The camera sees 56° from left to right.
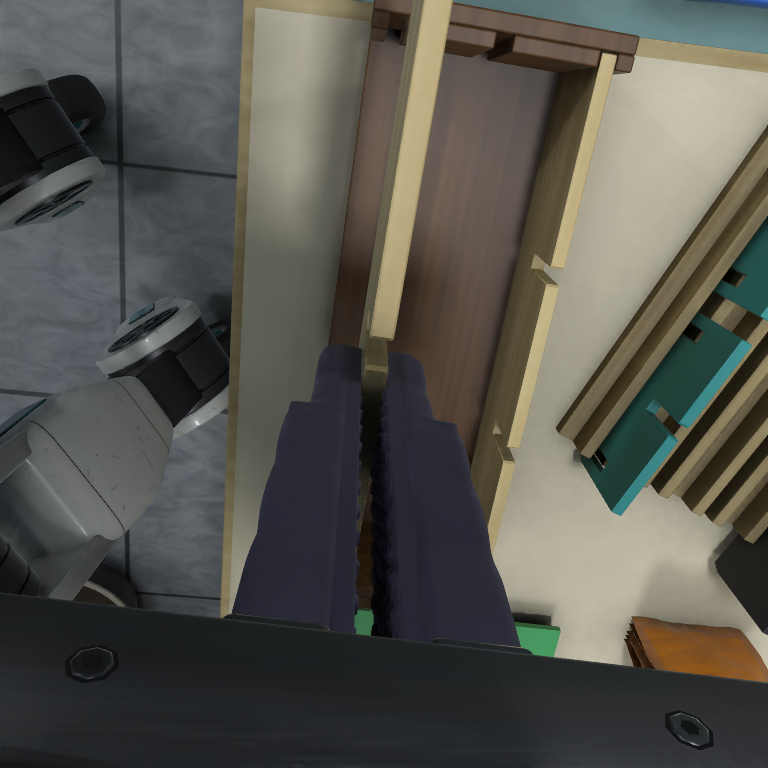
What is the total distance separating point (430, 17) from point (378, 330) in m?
0.068

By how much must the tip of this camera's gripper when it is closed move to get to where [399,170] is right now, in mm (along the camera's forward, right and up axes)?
(-48, 8, 48)

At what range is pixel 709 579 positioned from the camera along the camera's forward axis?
1.476 feet

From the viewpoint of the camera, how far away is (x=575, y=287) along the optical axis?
1.247 feet

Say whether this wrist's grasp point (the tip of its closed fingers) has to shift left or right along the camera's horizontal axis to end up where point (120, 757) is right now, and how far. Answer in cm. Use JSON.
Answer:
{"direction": "left", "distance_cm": 1.7}

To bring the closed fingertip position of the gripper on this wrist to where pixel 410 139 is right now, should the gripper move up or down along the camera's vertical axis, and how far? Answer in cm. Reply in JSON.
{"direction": "up", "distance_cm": 5.4}

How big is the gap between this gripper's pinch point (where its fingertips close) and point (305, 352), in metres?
0.186

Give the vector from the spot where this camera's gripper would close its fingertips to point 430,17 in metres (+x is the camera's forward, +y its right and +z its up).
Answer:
(-0.059, 0.015, 0.077)

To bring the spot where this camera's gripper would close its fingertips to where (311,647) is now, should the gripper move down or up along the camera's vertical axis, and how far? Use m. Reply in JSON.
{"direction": "down", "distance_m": 0.026}

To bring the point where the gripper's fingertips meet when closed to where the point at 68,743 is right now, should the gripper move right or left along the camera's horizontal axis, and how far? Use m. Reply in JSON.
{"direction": "left", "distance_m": 0.021}

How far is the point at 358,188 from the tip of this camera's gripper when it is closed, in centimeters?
16.7

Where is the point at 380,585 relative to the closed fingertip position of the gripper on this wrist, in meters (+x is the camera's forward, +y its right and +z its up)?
(-0.085, 0.004, -0.033)

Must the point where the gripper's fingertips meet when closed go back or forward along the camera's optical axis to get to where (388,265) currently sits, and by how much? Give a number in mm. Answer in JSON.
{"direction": "back", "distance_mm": 40}

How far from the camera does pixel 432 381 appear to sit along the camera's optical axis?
382mm

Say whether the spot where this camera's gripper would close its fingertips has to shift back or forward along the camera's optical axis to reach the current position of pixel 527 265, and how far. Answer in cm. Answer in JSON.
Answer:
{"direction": "forward", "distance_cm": 13.0}

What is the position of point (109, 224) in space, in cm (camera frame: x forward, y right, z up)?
(114.7, -43.5, 25.3)

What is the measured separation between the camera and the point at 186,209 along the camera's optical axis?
114.2cm

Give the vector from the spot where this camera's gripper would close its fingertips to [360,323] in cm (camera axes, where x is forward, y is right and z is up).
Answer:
(16.2, -0.7, 3.2)
